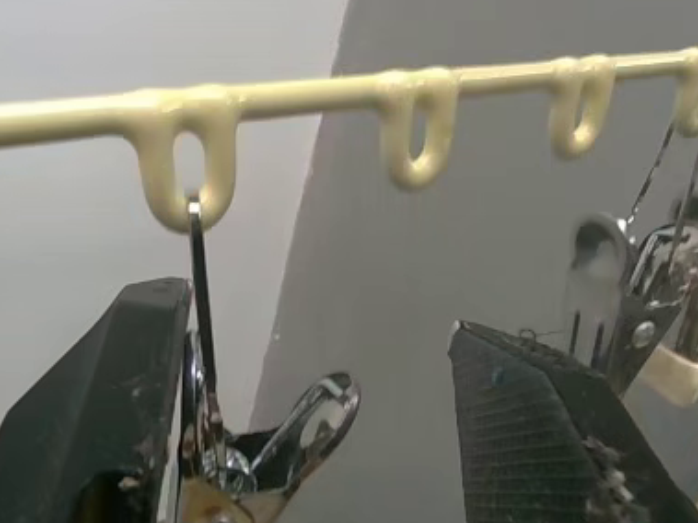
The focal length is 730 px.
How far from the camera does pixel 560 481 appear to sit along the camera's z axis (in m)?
0.073

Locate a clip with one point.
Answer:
[234, 468]

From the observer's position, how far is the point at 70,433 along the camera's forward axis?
0.209 feet

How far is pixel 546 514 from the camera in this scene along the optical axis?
0.074 metres

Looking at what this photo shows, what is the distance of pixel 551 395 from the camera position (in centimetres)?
7.9

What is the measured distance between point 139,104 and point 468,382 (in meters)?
0.058

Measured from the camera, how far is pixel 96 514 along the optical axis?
6.0cm

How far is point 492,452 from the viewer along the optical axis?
0.288ft

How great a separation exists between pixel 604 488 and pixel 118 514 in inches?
1.73

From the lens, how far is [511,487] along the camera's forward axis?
0.081 m

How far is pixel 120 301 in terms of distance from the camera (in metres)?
0.087

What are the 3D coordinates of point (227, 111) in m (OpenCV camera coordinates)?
(-0.018, -0.022, 0.105)

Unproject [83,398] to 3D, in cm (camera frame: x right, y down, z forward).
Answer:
(-2.6, 1.4, 6.8)

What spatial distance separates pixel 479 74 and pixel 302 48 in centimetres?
81.4

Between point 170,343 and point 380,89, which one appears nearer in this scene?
point 170,343

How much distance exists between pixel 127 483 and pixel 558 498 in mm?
42
